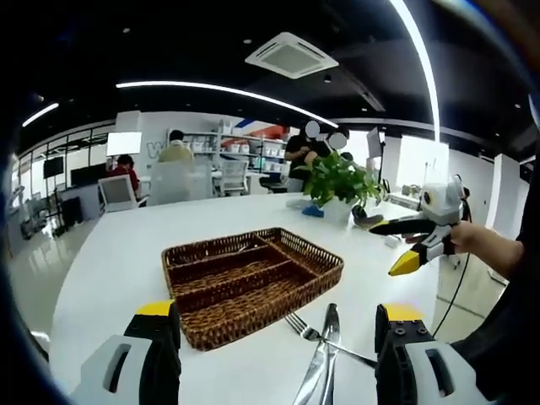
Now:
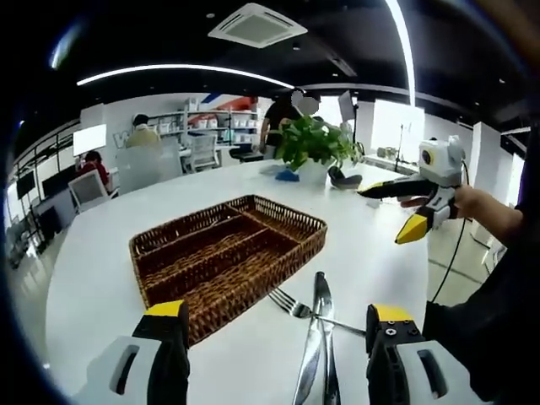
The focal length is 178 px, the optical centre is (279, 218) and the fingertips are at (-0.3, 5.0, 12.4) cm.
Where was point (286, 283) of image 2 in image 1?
[301, 310]
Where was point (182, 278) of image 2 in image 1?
[210, 292]
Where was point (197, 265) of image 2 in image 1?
[225, 284]
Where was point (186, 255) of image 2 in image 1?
[214, 273]
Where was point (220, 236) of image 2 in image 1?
[247, 262]
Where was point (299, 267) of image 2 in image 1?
[315, 297]
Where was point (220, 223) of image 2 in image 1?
[248, 250]
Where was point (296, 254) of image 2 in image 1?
[313, 285]
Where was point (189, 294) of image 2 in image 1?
[213, 308]
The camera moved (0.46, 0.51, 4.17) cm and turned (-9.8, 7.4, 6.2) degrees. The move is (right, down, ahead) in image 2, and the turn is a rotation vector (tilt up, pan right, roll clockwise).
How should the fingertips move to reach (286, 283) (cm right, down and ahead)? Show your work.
Same point in image 1: (301, 310)
Lens distortion: too large to triangulate
Depth ≈ 28.1 cm
Right of the camera ≈ 1.1 cm
Down from the camera ≈ 10.7 cm
From the fingertips = (right, down, depth) - fingertips = (1.1, 10.7, 28.1) - (-0.3, 5.0, 12.4) = (1.4, 5.7, 15.7) cm
If I closed now, would that point be between the fingertips? no
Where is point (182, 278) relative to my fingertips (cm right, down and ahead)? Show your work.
Same point in image 1: (210, 292)
Lens distortion: too large to triangulate
Depth ≈ 22.5 cm
Right of the camera ≈ -14.4 cm
Down from the camera ≈ 8.8 cm
From the fingertips = (right, down, depth) - fingertips = (-14.4, 8.8, 22.5) - (-0.3, 5.0, 12.4) = (-14.1, 3.8, 10.1) cm
If I closed now, would that point be between the fingertips? no
